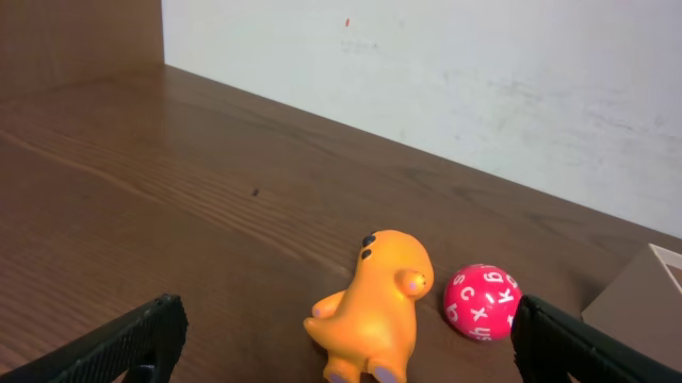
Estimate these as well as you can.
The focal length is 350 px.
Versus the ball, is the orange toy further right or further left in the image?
left
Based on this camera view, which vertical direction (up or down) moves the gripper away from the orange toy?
up
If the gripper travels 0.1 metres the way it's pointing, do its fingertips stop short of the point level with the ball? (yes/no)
yes
